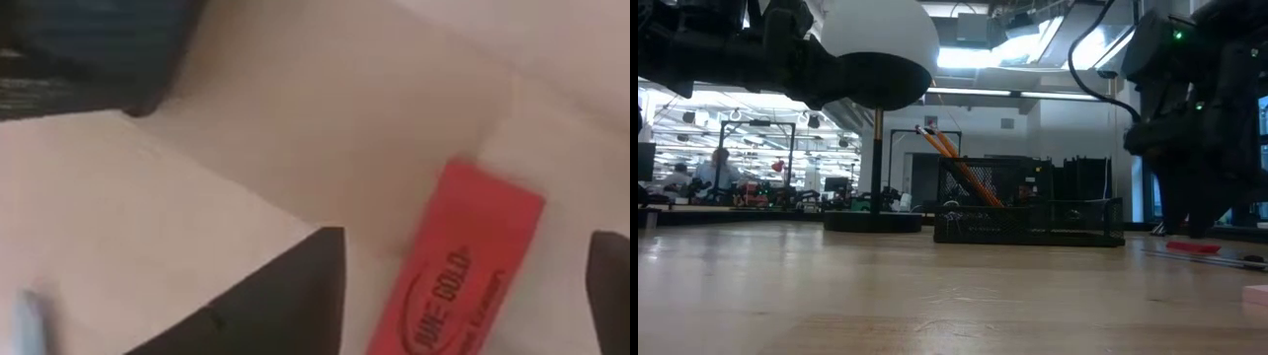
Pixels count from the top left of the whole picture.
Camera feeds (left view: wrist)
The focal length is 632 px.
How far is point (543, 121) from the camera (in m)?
0.11
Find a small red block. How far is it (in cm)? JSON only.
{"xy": [452, 295], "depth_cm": 11.8}
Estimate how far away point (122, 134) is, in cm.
12.6
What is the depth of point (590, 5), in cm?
10.7
